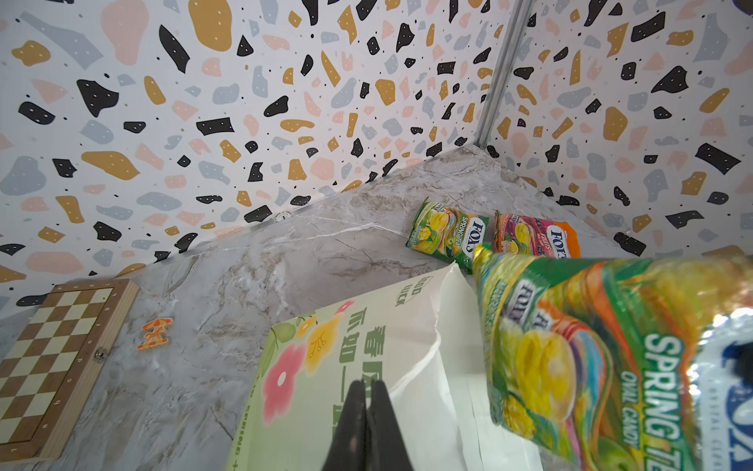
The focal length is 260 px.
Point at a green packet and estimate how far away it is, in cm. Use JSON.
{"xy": [448, 231], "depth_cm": 52.5}
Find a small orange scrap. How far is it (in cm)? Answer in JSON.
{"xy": [158, 326], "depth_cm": 43.4}
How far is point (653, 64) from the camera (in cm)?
46.6
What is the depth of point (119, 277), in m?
0.524
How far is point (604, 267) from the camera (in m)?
0.135
